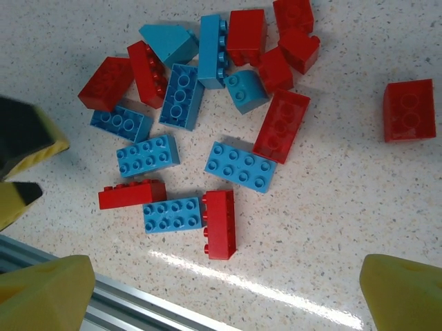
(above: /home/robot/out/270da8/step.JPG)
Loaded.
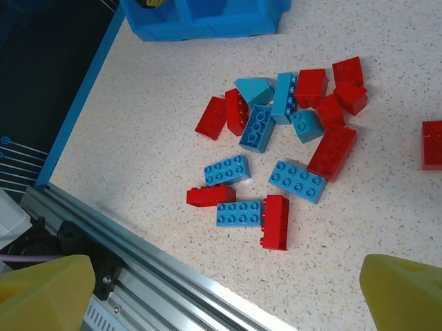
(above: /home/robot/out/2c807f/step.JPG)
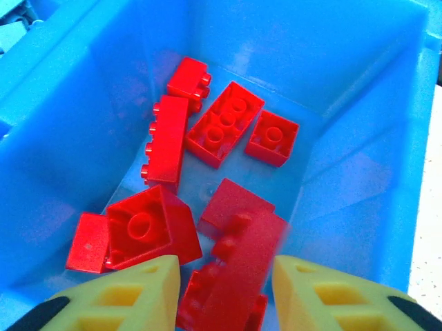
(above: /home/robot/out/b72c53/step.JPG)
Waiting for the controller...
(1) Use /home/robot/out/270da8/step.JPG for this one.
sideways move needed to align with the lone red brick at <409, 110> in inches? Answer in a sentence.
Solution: The lateral offset of the lone red brick at <409, 110> from the gripper fingertips is 6.0 inches to the right.
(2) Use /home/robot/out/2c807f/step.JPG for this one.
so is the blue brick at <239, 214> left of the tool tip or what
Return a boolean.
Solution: false
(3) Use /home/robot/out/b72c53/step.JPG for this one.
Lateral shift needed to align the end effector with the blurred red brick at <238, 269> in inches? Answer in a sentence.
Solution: The side offset from the fingertips to the blurred red brick at <238, 269> works out to 0.3 inches to the right.
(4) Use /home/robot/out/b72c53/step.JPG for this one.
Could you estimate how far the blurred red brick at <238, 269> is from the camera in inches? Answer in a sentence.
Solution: The picture puts the blurred red brick at <238, 269> at a depth of 5.5 inches.
